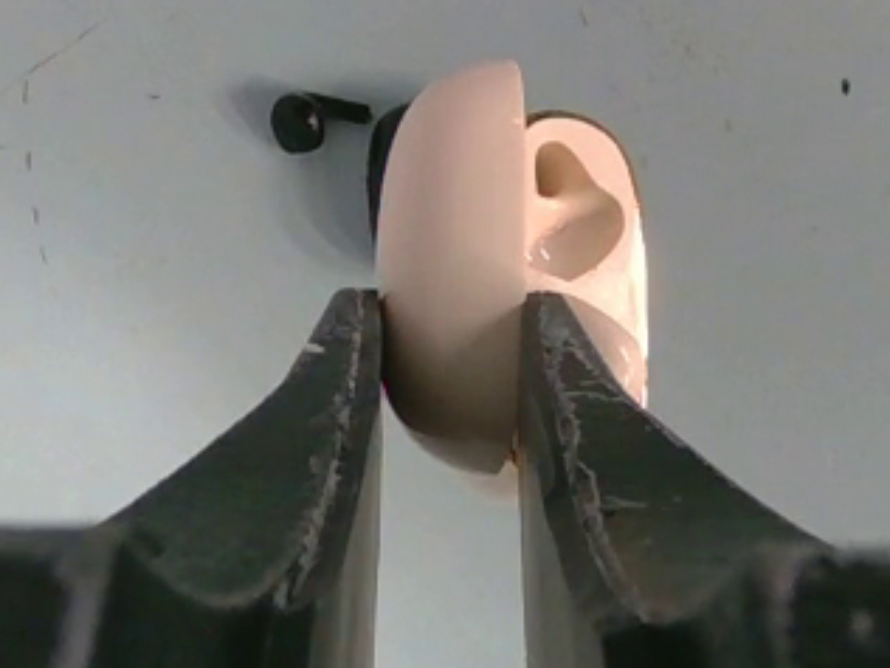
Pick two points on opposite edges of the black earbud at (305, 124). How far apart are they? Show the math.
True span ≈ 3.1 cm
Edge pixels: (271, 124), (370, 124)
Span in pixels = 370 - 271 = 99 px
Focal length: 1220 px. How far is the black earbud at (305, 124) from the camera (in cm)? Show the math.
Distance from the camera = focal length × true span / span in pixels = 1220 × 3.1 / 99 = 38.2 cm
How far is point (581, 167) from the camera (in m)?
0.169
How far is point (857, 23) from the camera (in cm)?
44.5
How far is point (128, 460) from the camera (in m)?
0.331
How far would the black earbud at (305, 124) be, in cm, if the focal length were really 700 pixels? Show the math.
Distance from the camera = focal length × true span / span in pixels = 700 × 3.1 / 99 = 21.9 cm
